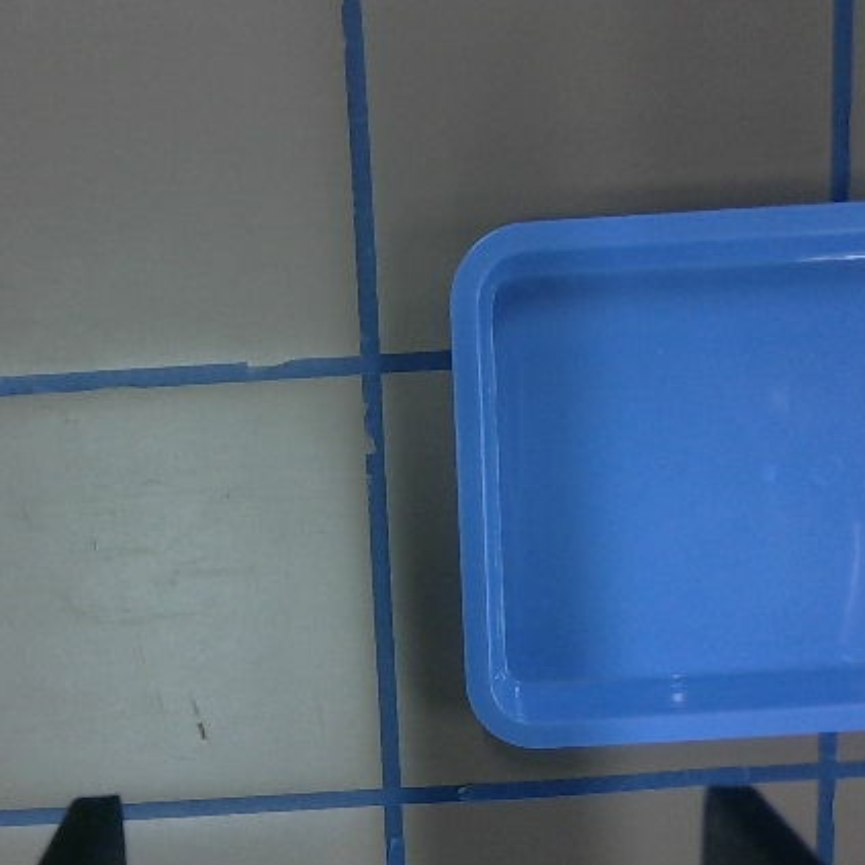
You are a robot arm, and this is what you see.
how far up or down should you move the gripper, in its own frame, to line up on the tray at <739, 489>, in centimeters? up 1.2
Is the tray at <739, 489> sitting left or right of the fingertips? right
